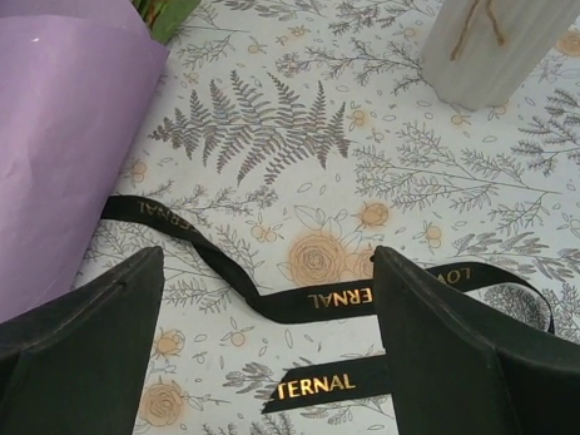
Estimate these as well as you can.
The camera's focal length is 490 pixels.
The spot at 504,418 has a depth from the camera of 6.8 centimeters.
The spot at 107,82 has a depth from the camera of 32.2 centimeters.
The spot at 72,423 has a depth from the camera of 8.3 centimeters.
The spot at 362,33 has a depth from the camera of 41.7 centimeters.
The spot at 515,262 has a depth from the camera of 36.0 centimeters.
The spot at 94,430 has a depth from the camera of 9.4 centimeters.
